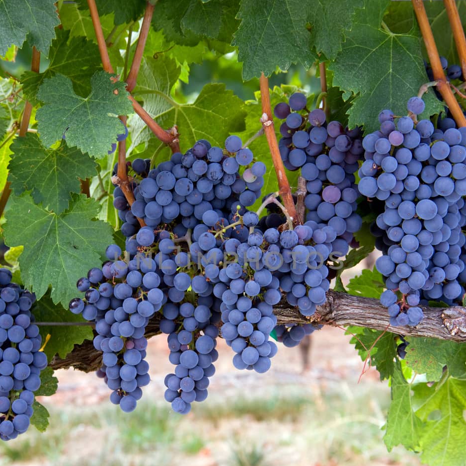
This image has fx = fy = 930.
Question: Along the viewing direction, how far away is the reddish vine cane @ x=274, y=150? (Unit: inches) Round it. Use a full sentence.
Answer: From where the picture was taken, the reddish vine cane @ x=274, y=150 is about 25 inches away.

